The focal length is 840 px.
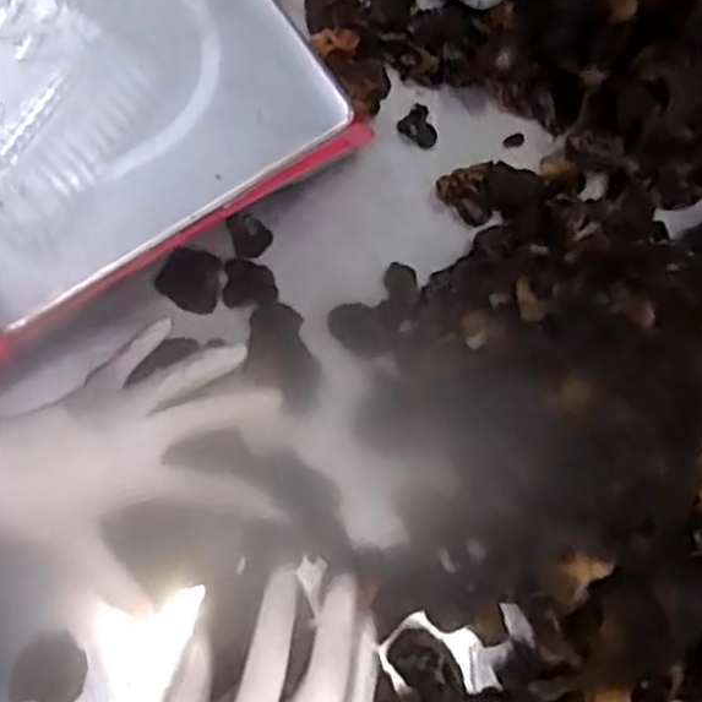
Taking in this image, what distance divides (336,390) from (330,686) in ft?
0.544

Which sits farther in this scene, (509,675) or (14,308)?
(509,675)

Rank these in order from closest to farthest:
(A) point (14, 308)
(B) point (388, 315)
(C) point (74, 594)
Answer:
(A) point (14, 308)
(C) point (74, 594)
(B) point (388, 315)

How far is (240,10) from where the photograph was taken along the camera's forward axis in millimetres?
439

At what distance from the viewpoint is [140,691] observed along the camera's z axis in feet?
1.602

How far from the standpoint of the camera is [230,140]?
17.04 inches

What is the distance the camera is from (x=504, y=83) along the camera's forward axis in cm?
56.5

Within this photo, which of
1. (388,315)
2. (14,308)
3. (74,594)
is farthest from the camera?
(388,315)

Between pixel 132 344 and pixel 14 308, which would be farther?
pixel 132 344

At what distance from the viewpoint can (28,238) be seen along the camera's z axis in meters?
0.413

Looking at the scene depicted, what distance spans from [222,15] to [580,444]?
314 mm

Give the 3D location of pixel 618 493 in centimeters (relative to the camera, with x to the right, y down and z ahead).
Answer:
(14.1, 7.2, 50.2)

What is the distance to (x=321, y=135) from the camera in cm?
44.1

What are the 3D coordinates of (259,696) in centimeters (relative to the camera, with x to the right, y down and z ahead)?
(-4.4, 15.1, 41.0)

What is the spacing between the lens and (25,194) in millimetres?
415

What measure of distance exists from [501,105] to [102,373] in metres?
0.319

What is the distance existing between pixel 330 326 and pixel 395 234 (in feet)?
0.249

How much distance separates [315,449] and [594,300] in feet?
0.607

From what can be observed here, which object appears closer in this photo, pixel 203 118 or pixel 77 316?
pixel 203 118

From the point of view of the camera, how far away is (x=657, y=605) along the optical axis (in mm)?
495

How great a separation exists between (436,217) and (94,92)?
0.240 meters

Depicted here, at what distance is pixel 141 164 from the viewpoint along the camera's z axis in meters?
0.422

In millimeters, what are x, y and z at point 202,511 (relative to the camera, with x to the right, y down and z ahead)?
(-86, 88, 492)
